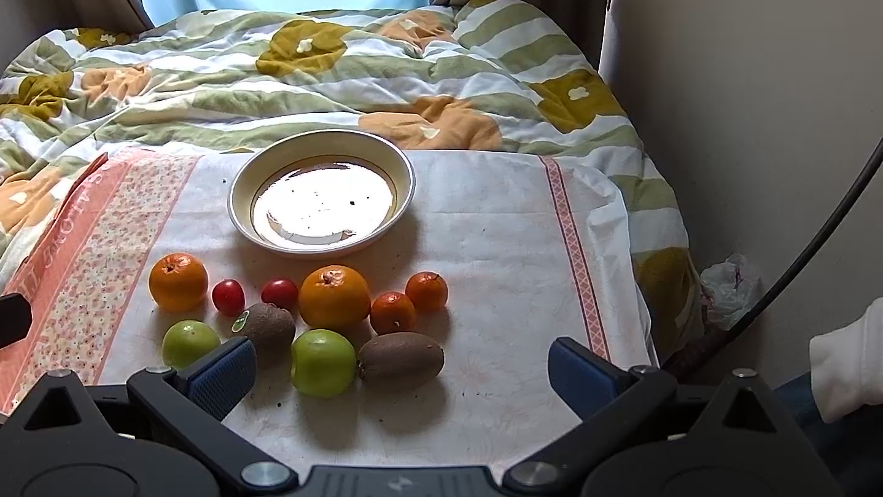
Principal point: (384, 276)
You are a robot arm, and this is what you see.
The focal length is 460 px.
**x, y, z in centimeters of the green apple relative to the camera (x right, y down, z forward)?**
(-16.5, 8.9, 33.3)

